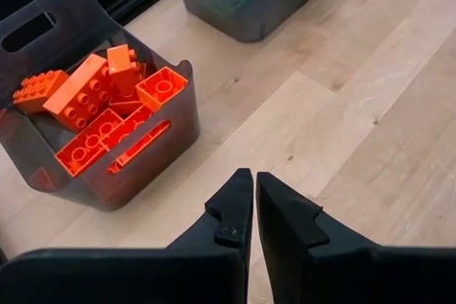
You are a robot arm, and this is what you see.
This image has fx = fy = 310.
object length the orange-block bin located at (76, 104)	5.9 centimeters
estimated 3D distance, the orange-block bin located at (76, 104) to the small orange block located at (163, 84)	8.2 centimeters
